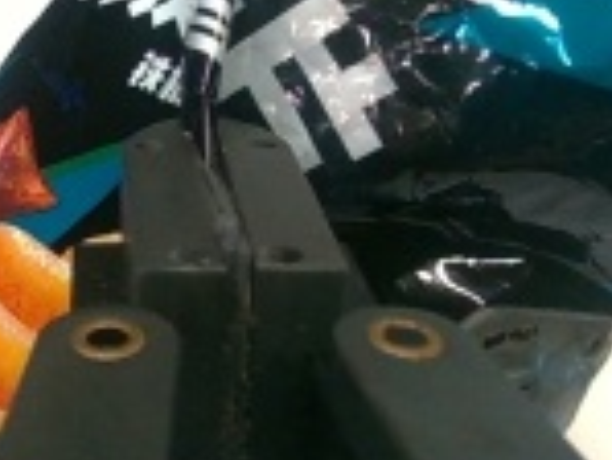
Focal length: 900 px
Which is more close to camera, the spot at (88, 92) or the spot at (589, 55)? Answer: the spot at (589, 55)
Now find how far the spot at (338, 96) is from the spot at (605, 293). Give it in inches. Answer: around 2.0 inches
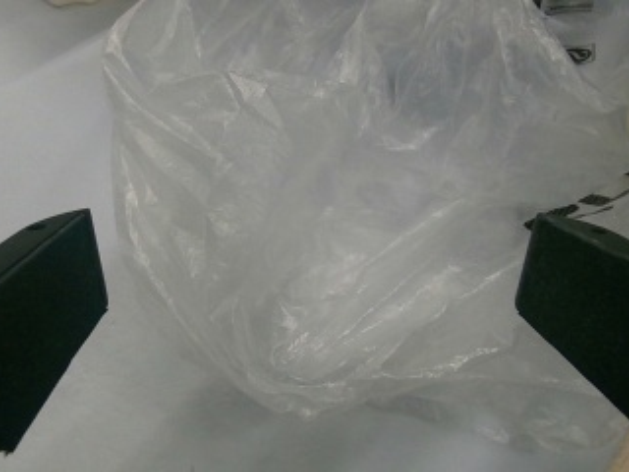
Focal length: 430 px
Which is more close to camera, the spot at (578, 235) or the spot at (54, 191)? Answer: the spot at (578, 235)
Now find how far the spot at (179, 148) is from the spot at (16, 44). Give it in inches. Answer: around 7.8 inches
